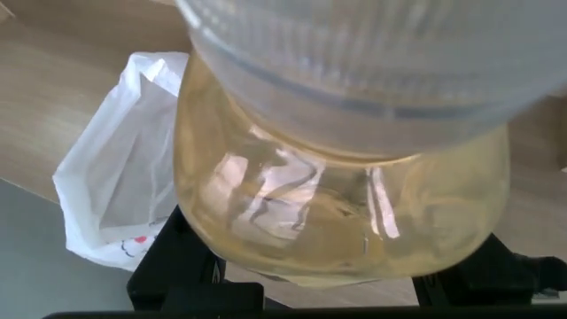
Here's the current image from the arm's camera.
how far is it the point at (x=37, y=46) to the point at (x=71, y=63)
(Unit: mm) 114 millimeters
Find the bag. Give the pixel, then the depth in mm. (x=120, y=168), 488 millimeters
